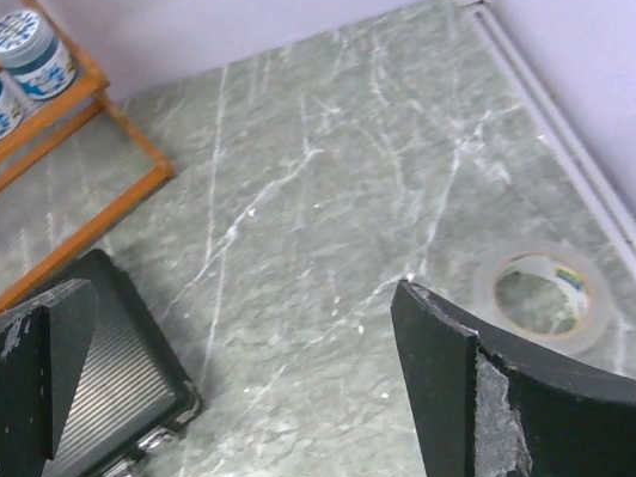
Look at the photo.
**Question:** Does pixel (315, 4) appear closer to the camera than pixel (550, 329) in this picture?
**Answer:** No

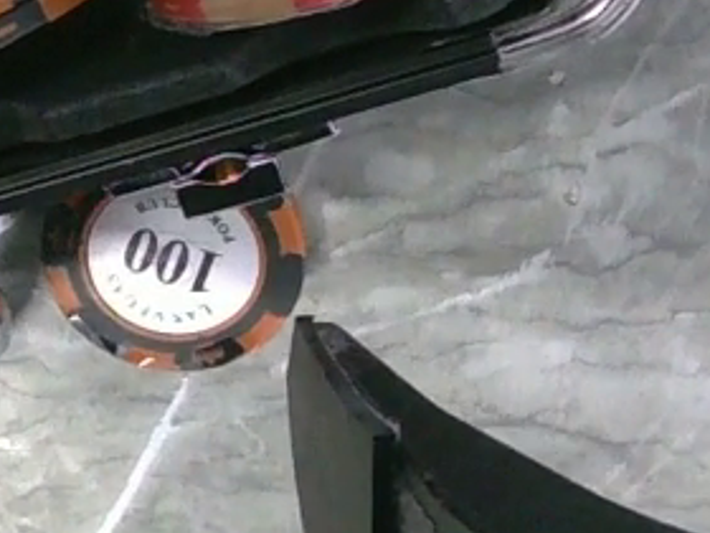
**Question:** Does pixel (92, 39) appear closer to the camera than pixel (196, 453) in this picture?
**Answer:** Yes

